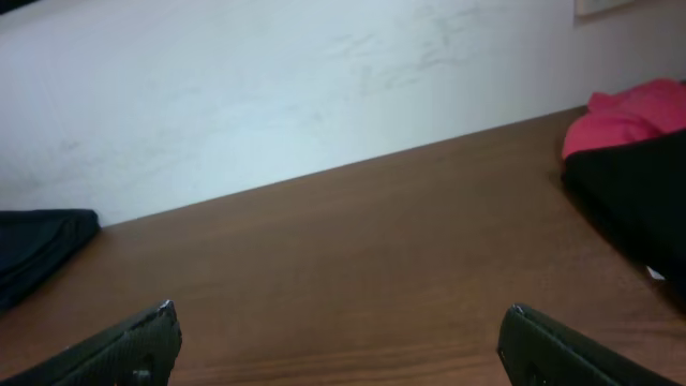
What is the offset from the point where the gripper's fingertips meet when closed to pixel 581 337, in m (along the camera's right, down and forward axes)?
(0.050, -0.005, -0.023)

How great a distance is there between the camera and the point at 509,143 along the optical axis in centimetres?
53.8

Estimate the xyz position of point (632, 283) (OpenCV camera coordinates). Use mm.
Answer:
(233, 73, 273)

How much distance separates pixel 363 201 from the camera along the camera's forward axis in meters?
0.511

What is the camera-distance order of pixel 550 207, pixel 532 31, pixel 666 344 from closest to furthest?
pixel 666 344 < pixel 550 207 < pixel 532 31

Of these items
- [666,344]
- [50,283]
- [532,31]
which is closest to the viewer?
[666,344]

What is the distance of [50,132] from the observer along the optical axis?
630 millimetres

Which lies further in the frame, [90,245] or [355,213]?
[90,245]

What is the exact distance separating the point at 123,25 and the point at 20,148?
1.089ft

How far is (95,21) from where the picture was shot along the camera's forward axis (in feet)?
1.777

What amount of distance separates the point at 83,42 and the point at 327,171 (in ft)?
1.477

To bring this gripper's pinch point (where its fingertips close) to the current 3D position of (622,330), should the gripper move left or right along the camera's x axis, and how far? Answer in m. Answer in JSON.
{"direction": "right", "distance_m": 0.201}

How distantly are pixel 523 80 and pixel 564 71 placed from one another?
0.066 meters

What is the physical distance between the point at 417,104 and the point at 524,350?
1.815ft

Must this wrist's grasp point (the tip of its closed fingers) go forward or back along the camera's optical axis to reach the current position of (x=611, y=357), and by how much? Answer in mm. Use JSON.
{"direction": "back", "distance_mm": 31}

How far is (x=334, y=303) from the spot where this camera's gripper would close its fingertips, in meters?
0.265

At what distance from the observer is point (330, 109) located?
604 millimetres

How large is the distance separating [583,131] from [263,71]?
18.65 inches

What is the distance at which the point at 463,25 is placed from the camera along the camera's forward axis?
53.7 cm

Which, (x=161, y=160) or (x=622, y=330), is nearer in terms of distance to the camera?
(x=622, y=330)

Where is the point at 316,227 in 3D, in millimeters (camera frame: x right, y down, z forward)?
(-32, 50, 483)

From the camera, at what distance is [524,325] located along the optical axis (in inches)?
3.31

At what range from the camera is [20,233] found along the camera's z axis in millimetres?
661

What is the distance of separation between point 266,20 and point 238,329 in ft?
1.465

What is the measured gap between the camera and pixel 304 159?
649 mm

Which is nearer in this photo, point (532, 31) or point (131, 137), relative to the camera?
point (532, 31)

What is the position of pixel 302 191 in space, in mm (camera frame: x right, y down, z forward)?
(-64, 0, 602)
